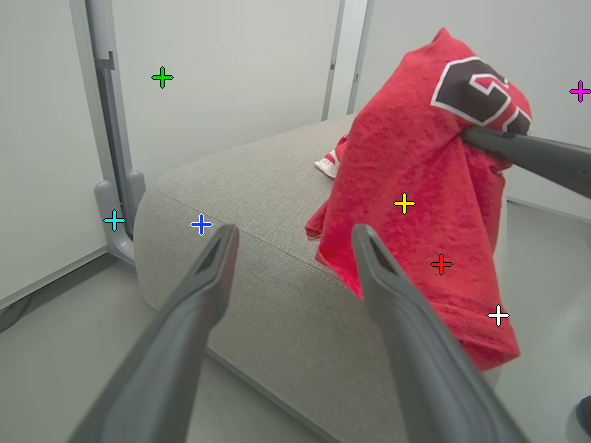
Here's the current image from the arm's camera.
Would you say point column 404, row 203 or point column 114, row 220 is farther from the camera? point column 114, row 220
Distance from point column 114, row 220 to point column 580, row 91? 1537 millimetres
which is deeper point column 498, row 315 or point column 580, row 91 point column 580, row 91
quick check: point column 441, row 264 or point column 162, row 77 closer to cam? point column 441, row 264
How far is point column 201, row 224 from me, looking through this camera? 416 millimetres
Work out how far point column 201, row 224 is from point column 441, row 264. 319 millimetres
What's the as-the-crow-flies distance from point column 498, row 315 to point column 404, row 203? 87 millimetres
